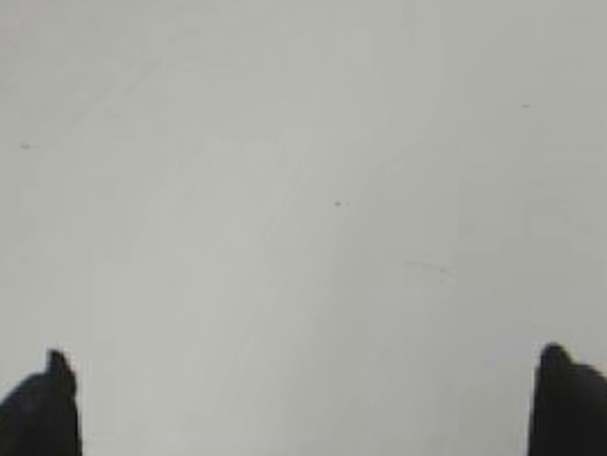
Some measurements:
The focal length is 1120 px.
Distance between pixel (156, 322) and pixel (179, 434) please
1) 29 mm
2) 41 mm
2)
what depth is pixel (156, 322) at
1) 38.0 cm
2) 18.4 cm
1)
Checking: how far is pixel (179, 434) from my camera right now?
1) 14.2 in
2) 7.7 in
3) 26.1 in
1)
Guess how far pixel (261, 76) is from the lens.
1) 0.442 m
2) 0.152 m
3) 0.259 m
1)
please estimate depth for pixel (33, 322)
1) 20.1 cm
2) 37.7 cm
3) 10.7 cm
2)
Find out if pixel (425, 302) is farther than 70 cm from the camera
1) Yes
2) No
2)
